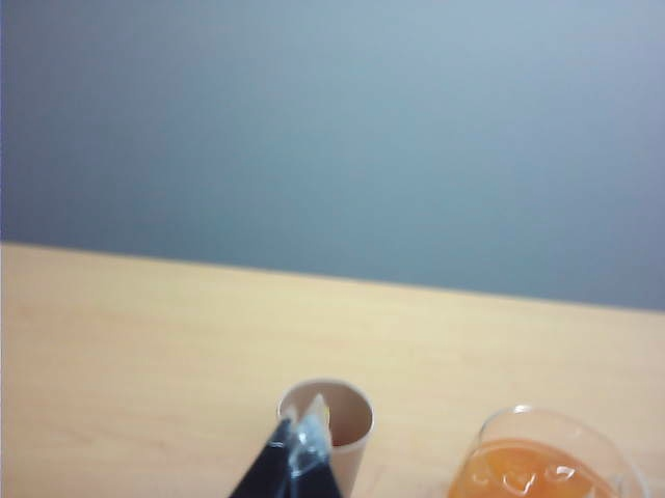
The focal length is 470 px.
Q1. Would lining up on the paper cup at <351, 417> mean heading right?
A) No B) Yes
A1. B

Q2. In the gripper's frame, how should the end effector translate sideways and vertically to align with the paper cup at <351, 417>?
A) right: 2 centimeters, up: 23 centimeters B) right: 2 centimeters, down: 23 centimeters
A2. B

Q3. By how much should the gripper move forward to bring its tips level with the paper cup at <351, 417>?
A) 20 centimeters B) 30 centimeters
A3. A

